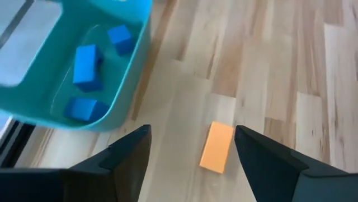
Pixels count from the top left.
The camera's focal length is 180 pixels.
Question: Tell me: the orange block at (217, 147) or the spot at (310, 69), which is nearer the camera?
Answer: The closer one is the orange block at (217, 147).

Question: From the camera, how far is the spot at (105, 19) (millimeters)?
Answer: Roughly 301 millimeters.

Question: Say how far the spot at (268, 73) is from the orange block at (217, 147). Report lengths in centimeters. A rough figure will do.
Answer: roughly 14 centimeters

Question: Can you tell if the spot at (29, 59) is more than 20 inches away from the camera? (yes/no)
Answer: No

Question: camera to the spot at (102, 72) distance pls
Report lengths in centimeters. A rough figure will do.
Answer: Roughly 28 centimeters from the viewpoint.

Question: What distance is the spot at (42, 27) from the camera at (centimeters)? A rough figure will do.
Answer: The depth is 32 centimeters.

